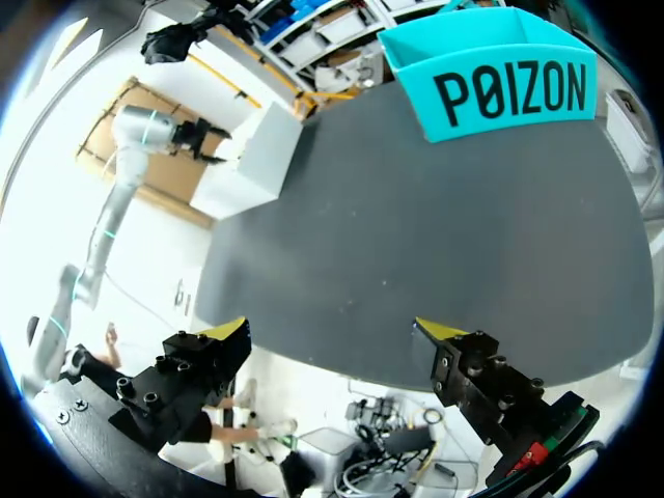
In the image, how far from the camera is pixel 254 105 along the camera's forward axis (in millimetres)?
1341

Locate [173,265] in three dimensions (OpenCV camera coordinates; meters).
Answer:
(-1.107, 0.131, 1.247)

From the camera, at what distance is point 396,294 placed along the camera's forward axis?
283mm

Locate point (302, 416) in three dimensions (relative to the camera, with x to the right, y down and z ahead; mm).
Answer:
(-180, 1032, 1032)

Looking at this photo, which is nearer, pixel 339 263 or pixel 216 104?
pixel 339 263

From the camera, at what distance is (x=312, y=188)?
48.1 centimetres

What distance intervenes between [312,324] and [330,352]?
0.193ft

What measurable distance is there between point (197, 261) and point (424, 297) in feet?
5.21

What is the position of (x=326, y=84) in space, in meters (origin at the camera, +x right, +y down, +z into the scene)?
(-0.067, -1.844, 2.017)

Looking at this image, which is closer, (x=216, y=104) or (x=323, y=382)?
(x=323, y=382)

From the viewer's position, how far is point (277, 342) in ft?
1.25

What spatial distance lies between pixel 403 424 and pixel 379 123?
106.6cm

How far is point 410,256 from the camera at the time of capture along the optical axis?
0.953ft

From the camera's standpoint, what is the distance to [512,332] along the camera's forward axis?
0.17 metres

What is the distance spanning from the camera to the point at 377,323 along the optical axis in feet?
0.94

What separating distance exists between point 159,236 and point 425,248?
5.199ft

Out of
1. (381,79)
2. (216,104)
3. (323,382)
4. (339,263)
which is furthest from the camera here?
(216,104)

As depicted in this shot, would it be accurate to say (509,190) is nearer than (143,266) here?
Yes

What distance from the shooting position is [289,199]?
1.706 ft

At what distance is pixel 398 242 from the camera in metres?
0.31

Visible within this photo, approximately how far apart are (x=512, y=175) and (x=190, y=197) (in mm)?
1624

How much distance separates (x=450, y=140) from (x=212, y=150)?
5.417 feet

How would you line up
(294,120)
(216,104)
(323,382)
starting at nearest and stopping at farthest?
(294,120)
(323,382)
(216,104)
